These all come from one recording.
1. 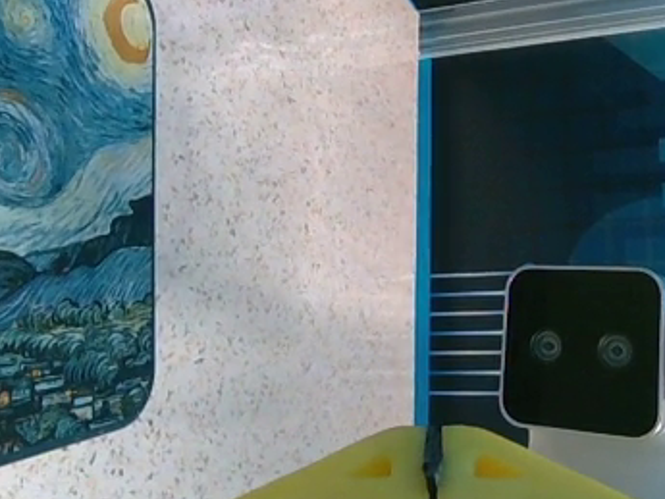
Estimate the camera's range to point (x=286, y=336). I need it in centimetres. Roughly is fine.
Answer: 45 centimeters
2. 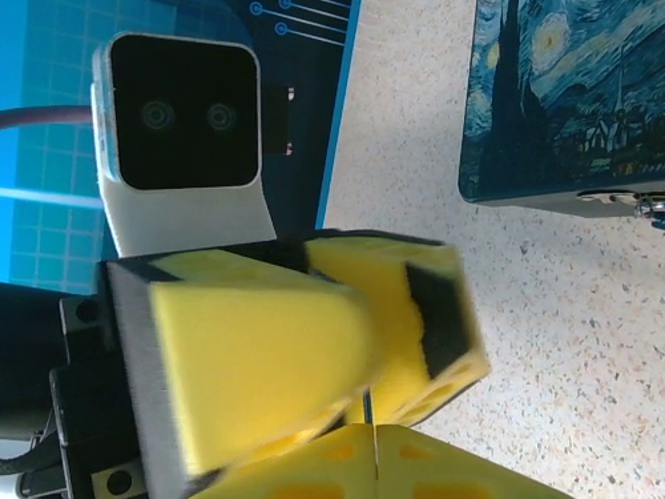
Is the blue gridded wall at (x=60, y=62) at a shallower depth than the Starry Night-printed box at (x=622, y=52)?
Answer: nope
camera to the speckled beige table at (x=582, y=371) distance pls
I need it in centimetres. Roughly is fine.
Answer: 26 centimeters
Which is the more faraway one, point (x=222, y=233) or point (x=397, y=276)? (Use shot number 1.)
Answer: point (x=397, y=276)
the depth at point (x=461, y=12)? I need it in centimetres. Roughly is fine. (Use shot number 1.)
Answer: 74 centimeters
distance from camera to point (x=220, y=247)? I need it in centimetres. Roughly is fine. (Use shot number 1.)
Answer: 39 centimeters
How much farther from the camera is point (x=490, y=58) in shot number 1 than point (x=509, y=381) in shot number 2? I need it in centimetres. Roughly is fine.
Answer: 44 centimeters
